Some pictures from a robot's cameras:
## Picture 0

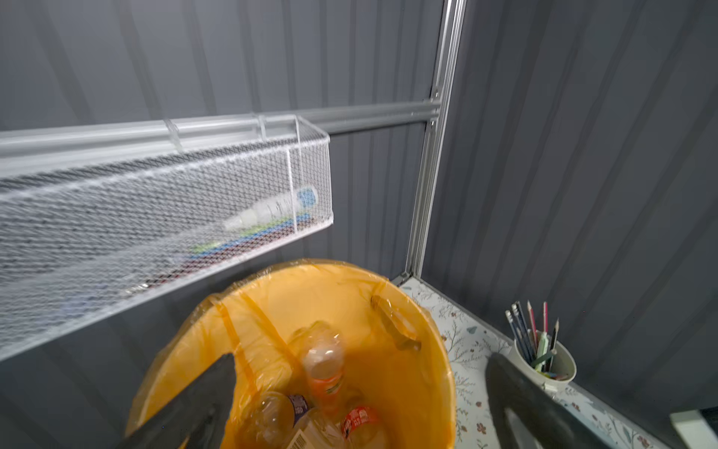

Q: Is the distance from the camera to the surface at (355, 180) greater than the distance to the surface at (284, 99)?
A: Yes.
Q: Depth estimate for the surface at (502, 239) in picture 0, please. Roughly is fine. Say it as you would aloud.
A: Five hundred eighty-four millimetres.
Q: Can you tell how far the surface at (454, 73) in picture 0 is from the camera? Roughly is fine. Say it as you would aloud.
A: Five hundred fifty-four millimetres.
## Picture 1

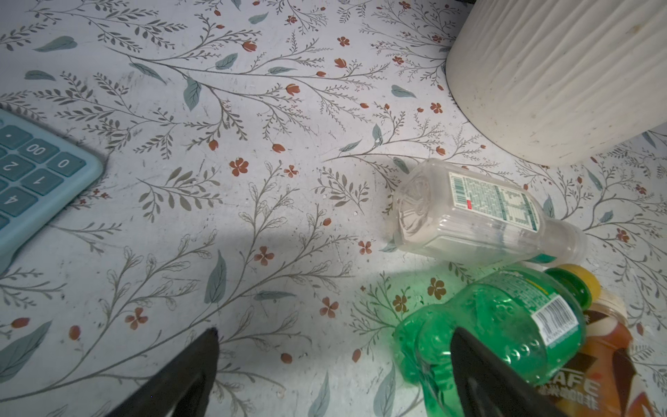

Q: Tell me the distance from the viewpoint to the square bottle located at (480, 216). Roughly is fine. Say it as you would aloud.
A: One hundred fifty-four millimetres.
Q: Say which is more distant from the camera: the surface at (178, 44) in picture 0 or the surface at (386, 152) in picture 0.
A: The surface at (386, 152) in picture 0.
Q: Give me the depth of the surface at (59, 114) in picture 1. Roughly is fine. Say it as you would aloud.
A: One hundred ninety-six millimetres.
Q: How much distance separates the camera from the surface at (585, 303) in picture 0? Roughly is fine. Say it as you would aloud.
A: Four hundred ninety-eight millimetres.
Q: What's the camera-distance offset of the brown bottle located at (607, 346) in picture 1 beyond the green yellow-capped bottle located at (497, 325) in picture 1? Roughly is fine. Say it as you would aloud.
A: Twenty-seven millimetres.
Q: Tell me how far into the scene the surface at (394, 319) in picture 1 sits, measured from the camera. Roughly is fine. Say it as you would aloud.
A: One hundred eighty-two millimetres.
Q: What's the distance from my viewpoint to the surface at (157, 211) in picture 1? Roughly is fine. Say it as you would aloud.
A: One hundred eighty-one millimetres.
